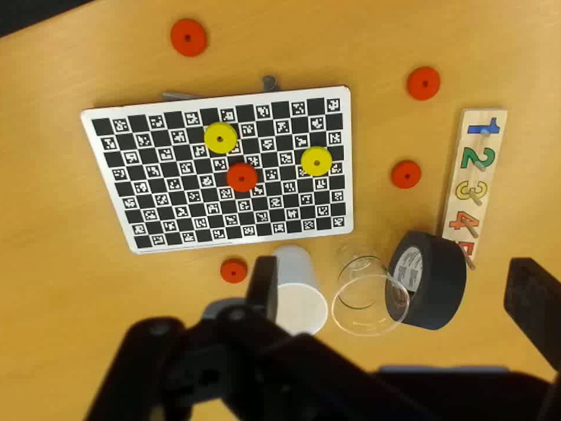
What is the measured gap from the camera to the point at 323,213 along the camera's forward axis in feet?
1.84

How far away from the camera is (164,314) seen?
0.65 metres

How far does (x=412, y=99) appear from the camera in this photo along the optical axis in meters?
0.50

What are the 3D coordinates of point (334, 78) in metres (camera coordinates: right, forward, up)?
(0.062, 0.488, 0.151)

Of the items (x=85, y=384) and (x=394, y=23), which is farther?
(x=85, y=384)

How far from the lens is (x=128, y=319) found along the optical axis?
655 millimetres

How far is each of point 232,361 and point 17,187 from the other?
1.781ft

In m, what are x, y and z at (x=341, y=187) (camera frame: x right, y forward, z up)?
(0.078, 0.540, 0.029)

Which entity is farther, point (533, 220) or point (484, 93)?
point (533, 220)

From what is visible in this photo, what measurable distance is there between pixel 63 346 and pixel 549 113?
2.484ft

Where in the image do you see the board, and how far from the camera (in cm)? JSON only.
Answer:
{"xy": [182, 195], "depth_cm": 54.3}

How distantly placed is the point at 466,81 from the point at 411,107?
6.9cm

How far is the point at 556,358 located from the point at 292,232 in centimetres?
45.5

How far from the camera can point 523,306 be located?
0.14m

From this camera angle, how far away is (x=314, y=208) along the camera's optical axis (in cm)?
55.6

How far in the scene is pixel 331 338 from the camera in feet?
2.22

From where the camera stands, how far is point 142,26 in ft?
1.53

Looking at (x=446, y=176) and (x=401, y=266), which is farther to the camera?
(x=401, y=266)
